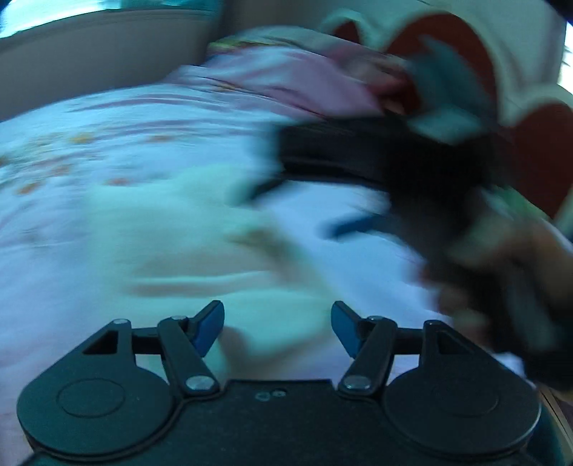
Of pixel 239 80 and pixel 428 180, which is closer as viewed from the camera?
pixel 428 180

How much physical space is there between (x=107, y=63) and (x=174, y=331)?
183.0cm

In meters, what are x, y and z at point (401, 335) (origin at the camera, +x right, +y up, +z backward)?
(0.046, -0.035, -0.089)

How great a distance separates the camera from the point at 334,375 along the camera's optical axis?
0.186 metres

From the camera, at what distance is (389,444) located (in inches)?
1.55

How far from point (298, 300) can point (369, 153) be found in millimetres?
146

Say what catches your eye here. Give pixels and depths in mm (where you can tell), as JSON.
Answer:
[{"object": "garment", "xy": [201, 244]}, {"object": "bunched pink cover", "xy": [286, 75], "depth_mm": 659}]

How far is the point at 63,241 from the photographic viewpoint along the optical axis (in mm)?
220

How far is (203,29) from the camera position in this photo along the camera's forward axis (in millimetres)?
1312

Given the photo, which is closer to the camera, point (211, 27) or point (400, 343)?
point (400, 343)

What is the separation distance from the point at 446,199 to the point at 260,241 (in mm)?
186

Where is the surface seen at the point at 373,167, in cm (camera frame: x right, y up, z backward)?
(4.8, 3.9, -12.8)

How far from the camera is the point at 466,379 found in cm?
5.2

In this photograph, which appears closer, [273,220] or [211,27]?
[273,220]

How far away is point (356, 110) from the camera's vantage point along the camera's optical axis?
2.356 feet

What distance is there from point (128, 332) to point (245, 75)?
836 mm

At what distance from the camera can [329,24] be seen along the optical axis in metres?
1.055

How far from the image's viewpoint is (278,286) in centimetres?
23.8
